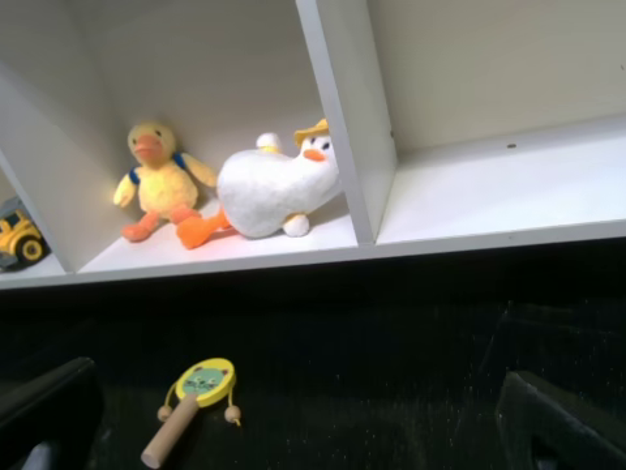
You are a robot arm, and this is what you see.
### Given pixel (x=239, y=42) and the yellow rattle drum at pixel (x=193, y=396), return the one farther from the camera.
Between the yellow rattle drum at pixel (x=193, y=396) and pixel (x=239, y=42), the one that lies farther from the camera is pixel (x=239, y=42).

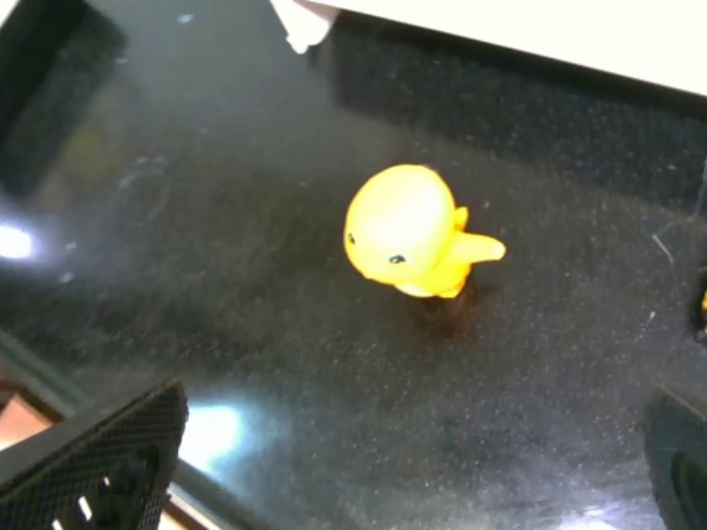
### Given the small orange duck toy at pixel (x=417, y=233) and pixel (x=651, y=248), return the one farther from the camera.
Between pixel (x=651, y=248) and the small orange duck toy at pixel (x=417, y=233), the one that lies farther from the camera is pixel (x=651, y=248).

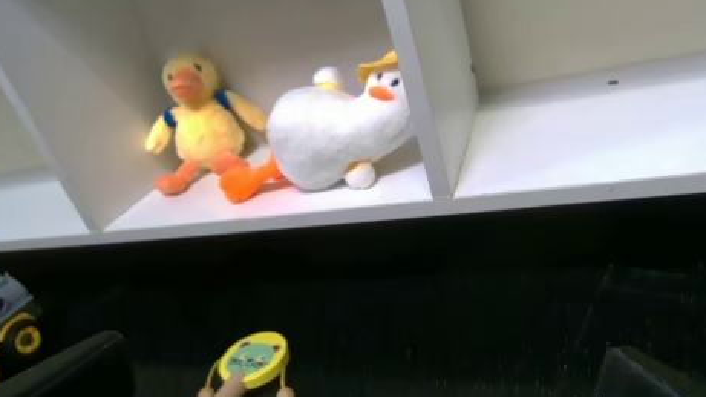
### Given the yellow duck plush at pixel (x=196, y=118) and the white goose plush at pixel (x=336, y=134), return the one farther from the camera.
Between the white goose plush at pixel (x=336, y=134) and the yellow duck plush at pixel (x=196, y=118), the one that lies farther from the camera is the yellow duck plush.

